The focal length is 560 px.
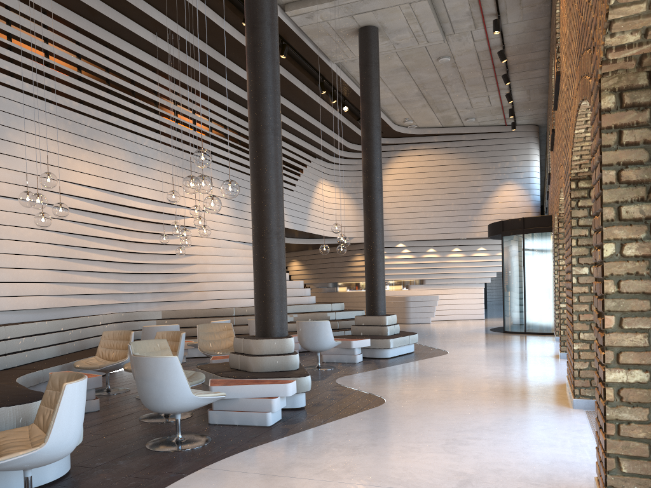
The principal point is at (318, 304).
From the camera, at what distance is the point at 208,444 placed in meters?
4.58

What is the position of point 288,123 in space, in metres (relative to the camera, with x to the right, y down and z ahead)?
(-0.78, -4.58, 14.17)

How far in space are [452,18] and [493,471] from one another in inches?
367

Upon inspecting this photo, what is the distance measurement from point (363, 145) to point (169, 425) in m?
6.88

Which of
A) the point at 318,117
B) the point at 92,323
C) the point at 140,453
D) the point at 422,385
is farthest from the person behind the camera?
the point at 318,117

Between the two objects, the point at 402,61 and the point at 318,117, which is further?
the point at 318,117

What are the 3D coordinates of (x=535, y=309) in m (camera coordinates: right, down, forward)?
(5.10, 0.12, 13.19)

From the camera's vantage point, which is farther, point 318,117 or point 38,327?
point 318,117

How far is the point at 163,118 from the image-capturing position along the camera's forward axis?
10.1m

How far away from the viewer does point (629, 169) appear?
2.69 metres

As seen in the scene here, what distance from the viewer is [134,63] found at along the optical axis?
9.52 meters

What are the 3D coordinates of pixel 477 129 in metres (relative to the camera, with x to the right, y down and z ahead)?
(4.92, -5.45, 17.42)

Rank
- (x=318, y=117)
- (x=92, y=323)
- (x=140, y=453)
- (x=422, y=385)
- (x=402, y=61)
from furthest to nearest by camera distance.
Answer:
(x=318, y=117) → (x=402, y=61) → (x=92, y=323) → (x=422, y=385) → (x=140, y=453)

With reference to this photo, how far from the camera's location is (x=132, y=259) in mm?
9986

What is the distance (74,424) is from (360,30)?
368 inches

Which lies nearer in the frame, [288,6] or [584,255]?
[584,255]

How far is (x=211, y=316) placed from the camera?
36.8ft

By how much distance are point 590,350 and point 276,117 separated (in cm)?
409

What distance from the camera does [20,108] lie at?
7.31 metres

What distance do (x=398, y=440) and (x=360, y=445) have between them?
0.33 meters

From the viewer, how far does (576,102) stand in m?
4.23

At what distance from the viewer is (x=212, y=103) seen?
1186cm

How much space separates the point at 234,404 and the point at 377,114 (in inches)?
275
